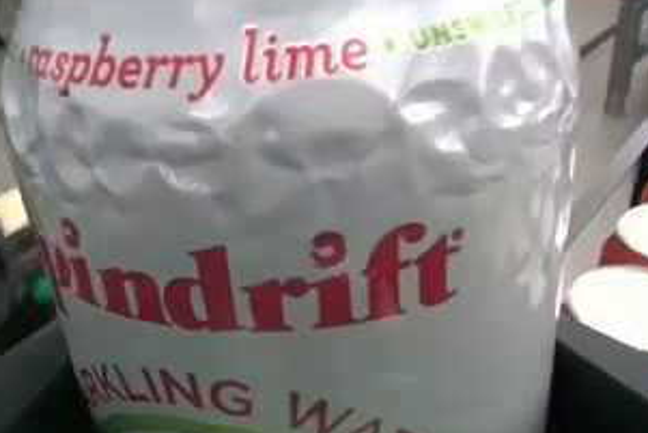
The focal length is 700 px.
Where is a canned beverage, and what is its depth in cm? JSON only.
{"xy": [296, 334], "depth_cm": 6.4}
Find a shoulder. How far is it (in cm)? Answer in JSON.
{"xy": [285, 143], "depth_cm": 5.6}
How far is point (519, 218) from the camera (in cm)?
6.6
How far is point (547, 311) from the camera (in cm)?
7.8
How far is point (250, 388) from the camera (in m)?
0.07
